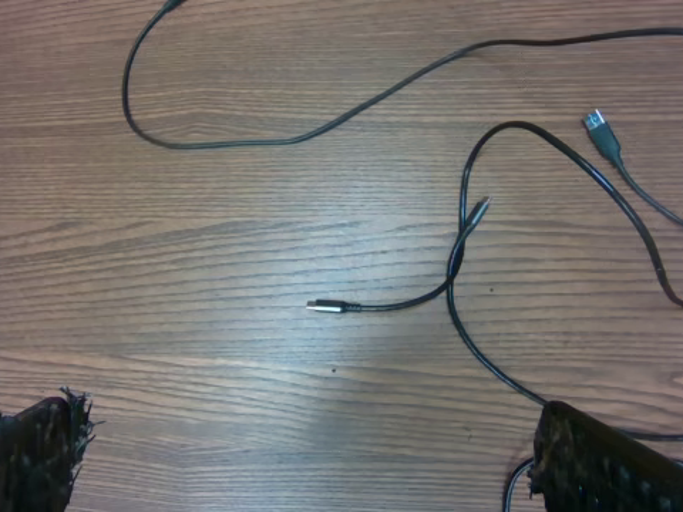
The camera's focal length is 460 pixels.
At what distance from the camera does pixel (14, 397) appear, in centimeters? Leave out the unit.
39.6
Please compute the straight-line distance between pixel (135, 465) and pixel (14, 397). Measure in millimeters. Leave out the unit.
130
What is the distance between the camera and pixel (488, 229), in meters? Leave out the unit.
0.392
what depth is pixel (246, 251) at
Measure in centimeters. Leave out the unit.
40.0
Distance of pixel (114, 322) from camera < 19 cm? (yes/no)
No
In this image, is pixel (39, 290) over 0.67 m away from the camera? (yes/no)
No
